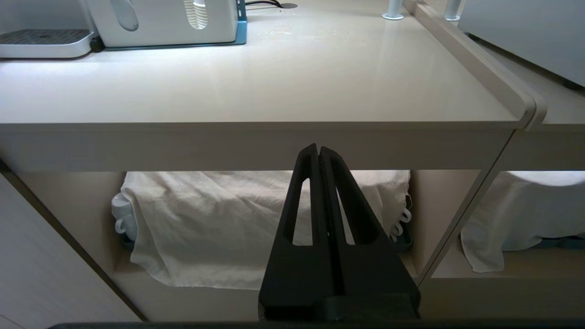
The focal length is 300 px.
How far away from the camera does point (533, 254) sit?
2.686 ft

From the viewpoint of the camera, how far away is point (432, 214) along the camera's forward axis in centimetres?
69.3

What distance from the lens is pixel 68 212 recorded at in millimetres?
643

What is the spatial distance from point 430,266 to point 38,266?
0.944 metres

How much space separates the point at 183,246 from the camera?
79.4 centimetres

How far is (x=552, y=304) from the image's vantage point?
88.8cm

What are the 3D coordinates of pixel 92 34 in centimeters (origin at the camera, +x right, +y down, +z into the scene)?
(-41.5, -28.1, 62.0)

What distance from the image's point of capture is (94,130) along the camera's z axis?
17.37 inches

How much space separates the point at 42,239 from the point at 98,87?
0.376 meters

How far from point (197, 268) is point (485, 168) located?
69.8cm

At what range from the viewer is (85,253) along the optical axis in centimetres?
70.0

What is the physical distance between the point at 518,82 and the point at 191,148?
514 millimetres

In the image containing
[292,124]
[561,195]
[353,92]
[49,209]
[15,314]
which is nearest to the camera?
[292,124]

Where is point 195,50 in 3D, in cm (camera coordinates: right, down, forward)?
(-20.1, -24.6, 62.0)

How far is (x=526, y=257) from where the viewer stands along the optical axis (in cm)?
81.4

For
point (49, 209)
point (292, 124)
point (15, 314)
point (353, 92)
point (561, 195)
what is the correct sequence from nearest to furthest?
point (292, 124) < point (353, 92) < point (49, 209) < point (561, 195) < point (15, 314)

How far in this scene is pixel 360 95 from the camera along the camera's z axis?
0.483 metres

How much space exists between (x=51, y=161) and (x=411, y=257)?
81.6 cm

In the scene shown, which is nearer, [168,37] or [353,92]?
[353,92]

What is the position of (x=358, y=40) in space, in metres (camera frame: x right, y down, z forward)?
(0.144, -0.281, 0.653)

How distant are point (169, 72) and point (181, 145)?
17.8 centimetres

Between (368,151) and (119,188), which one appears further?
(119,188)

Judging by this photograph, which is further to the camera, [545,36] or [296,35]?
[296,35]
